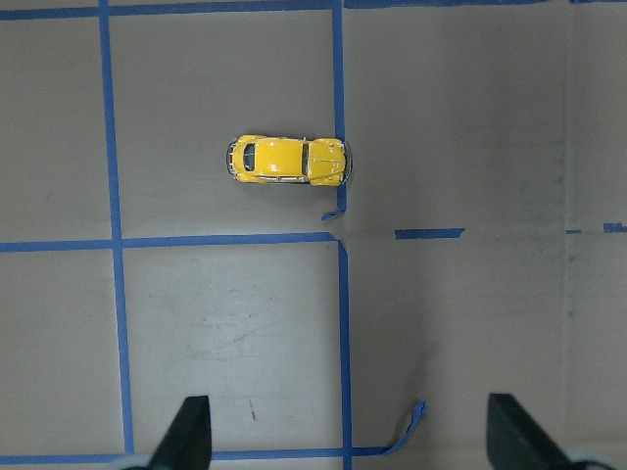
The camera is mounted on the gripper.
### Quick sanity check: is the yellow beetle car closer than 65 cm to the end effector tips?
a: Yes b: No
a

